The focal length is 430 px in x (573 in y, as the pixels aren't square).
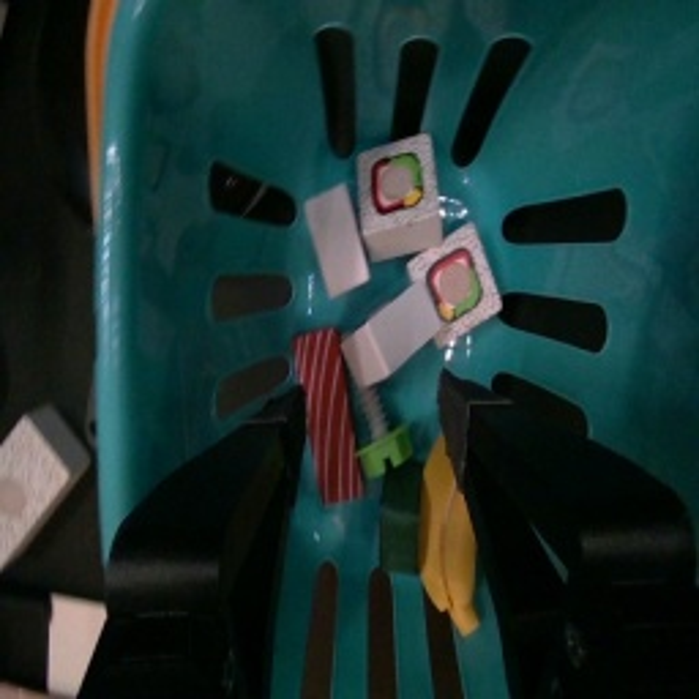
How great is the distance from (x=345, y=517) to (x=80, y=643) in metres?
0.183

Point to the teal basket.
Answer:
[192, 110]

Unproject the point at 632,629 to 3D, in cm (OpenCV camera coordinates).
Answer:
(4.4, 3.3, 6.6)

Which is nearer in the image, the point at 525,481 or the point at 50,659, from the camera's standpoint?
the point at 525,481

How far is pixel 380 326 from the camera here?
212 mm

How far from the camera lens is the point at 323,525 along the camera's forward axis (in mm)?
257

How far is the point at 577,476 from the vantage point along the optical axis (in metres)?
0.081

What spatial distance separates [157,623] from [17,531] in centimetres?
24.1

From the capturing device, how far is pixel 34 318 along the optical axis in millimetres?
249

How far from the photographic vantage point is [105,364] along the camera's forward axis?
13.1cm

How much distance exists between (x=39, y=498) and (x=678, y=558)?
0.289 meters

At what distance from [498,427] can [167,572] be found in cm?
7.4

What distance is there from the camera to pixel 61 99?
0.233m

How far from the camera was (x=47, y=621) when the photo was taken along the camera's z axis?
27.3cm

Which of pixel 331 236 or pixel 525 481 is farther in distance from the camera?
pixel 331 236

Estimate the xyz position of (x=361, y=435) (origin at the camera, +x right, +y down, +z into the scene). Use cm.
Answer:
(0.7, 3.6, 24.5)

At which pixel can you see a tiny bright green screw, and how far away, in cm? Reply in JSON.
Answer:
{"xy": [389, 449], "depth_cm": 22.6}

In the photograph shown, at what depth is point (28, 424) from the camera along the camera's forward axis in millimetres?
235
